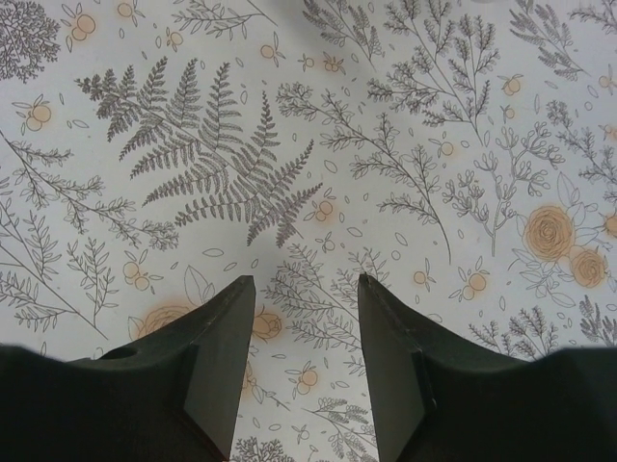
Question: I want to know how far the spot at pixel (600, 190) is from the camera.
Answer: Maybe 27.4 centimeters.

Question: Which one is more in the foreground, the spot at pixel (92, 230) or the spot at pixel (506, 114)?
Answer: That would be the spot at pixel (92, 230).

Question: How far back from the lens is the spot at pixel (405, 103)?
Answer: It's 25.3 centimeters away.

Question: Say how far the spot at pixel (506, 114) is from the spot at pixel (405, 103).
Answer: Best guess: 7.5 centimeters.

